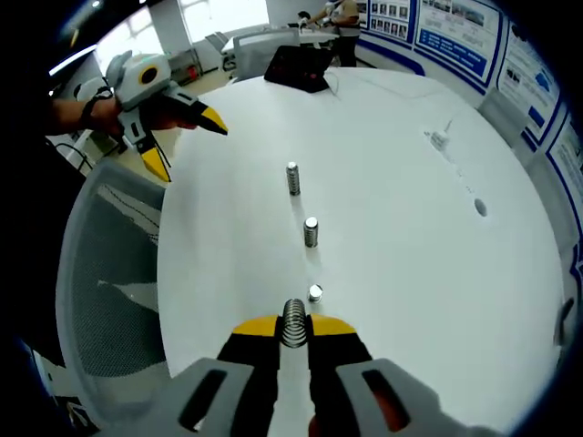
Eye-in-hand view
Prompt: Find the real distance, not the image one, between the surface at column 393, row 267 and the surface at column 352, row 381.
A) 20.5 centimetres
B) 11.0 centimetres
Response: A) 20.5 centimetres

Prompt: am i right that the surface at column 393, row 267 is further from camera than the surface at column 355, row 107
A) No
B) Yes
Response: A) No

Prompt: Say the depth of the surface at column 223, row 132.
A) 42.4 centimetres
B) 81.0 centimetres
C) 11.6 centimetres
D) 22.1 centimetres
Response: D) 22.1 centimetres

